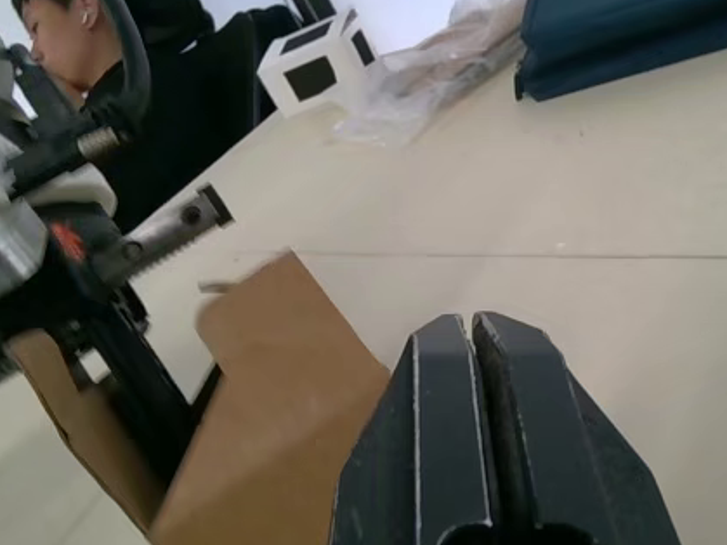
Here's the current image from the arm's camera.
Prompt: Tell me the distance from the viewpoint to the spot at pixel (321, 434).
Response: 5.5 inches

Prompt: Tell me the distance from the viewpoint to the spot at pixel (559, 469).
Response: 2.4 inches

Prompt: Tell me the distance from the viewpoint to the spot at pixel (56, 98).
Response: 8.7 inches

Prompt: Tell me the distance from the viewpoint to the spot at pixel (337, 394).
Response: 5.5 inches

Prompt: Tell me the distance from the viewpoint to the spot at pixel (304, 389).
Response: 5.7 inches

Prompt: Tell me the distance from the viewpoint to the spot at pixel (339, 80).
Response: 30.8 inches

